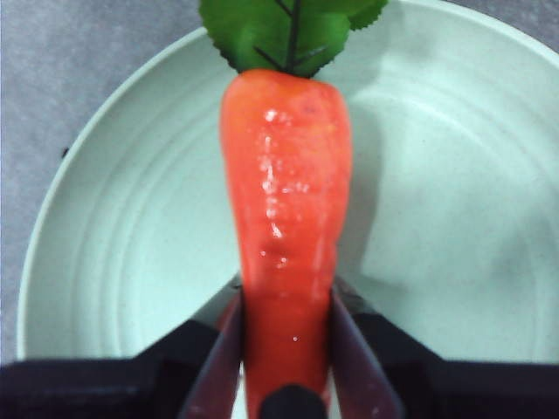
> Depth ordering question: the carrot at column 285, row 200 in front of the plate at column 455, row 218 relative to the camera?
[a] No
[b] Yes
[b]
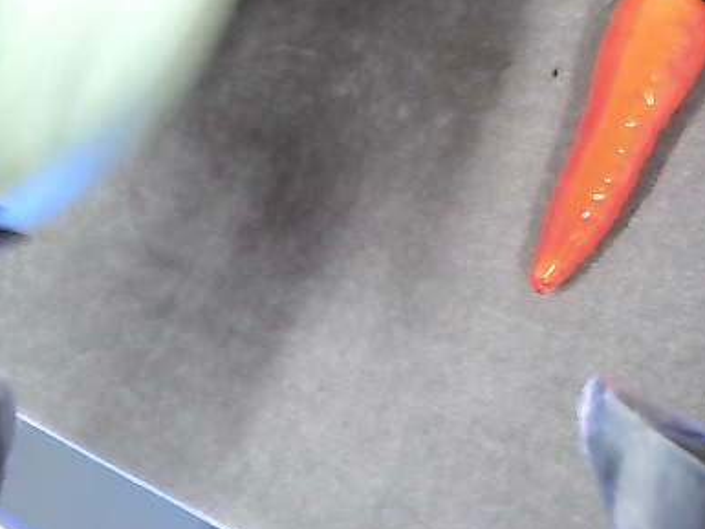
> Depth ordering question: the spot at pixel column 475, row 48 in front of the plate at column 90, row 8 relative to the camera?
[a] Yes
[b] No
[b]
